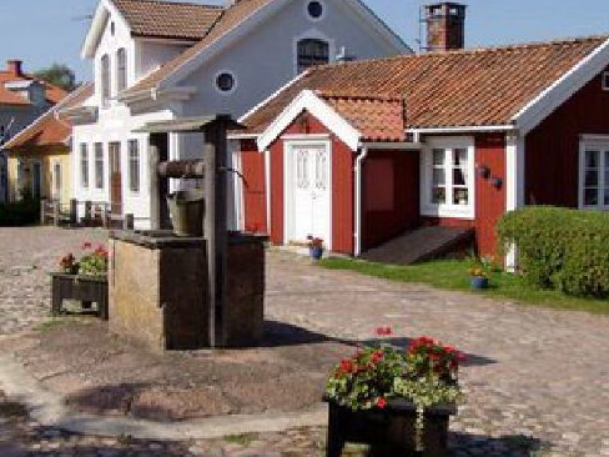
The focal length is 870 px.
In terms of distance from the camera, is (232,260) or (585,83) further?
(585,83)

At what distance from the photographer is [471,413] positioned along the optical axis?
7168mm

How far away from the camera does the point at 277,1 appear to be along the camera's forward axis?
79.1 feet

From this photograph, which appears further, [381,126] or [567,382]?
[381,126]

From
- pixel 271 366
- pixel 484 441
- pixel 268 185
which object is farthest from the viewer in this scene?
pixel 268 185

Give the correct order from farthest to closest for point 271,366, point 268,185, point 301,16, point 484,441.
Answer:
point 301,16, point 268,185, point 271,366, point 484,441

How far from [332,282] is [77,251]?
319 inches

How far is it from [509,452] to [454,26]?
1934 centimetres

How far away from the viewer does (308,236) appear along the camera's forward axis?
19190mm

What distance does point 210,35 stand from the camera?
25.1m

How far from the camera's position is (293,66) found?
25.1m

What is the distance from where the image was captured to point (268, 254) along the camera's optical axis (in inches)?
766

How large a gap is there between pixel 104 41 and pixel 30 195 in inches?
498

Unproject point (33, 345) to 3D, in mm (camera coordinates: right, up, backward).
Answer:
(-2828, -1216, -9032)

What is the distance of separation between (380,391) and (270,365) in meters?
2.37

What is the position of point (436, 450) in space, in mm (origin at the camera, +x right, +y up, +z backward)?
(824, -1388, -5527)

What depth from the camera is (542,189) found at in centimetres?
1695

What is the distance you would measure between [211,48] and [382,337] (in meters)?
14.5

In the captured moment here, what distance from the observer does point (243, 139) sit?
70.8 feet

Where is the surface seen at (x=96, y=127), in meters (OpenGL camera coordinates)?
(-6.94, 3.35, -28.91)

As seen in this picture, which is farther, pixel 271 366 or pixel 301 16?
pixel 301 16

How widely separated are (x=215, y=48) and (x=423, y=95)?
6570 millimetres

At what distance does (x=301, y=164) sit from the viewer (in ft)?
63.7
